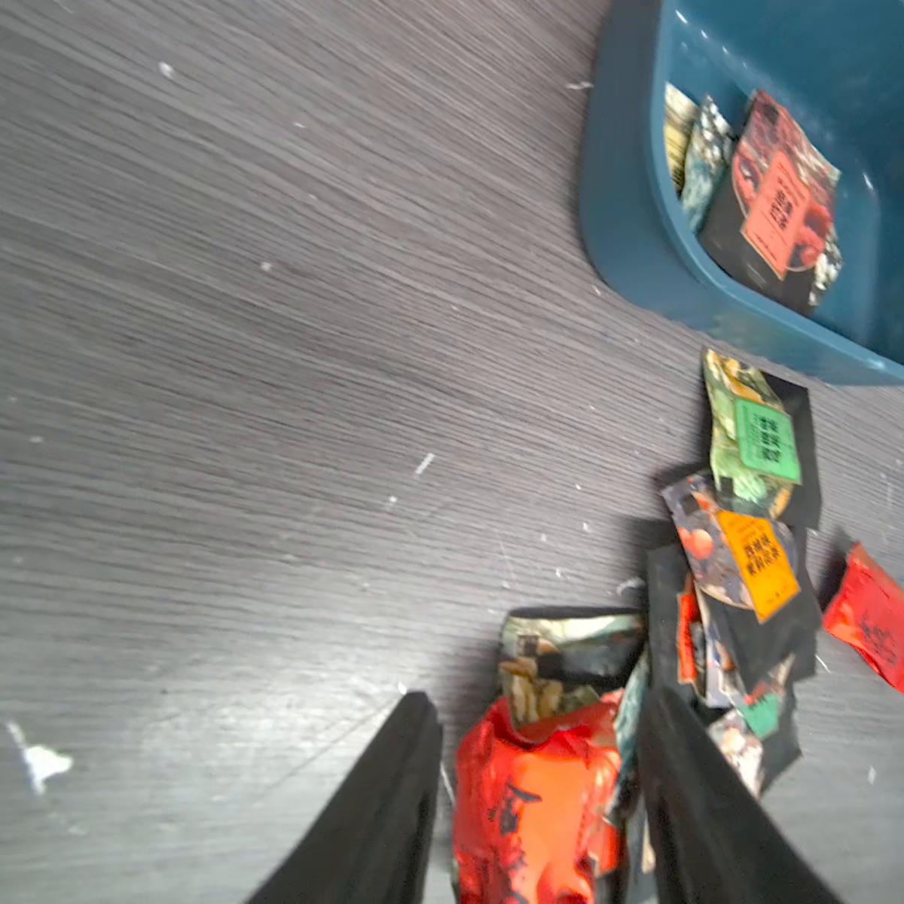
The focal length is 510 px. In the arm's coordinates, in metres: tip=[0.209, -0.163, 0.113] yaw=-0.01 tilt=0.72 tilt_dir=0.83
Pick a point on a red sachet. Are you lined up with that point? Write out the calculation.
Red sachet: at (876, 619)
Going straight down, the gripper lands at: (385, 600)
Gap right in the image ≈ 0.300 m
Gap up in the image ≈ -0.048 m
Image right, in the arm's axes = (cos(yaw), sin(yaw)) = (cos(-0.01), sin(-0.01)) = (1.000, -0.010)
Image up, in the arm's axes = (-sin(yaw), cos(yaw)) = (0.010, 1.000)
Move = gap right × image right + gap up × image up = 0.300 × (1.000, -0.010) + (-0.048) × (0.010, 1.000) = (0.300, -0.051) m
New position = tip + move = (0.209, -0.163) + (0.300, -0.051) = (0.509, -0.214) m
Length of the move = √(0.300² + (-0.051)²) = 0.304 m
Lined up (within 0.02 m)? 0.304 ≥ 0.02, so no
